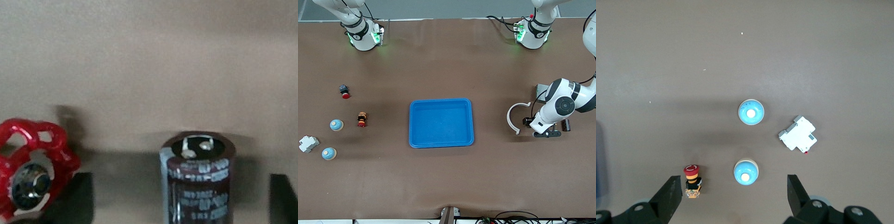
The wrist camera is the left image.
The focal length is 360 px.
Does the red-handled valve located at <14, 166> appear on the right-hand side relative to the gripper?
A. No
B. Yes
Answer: A
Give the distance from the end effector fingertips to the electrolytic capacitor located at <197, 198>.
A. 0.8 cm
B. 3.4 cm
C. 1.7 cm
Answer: B
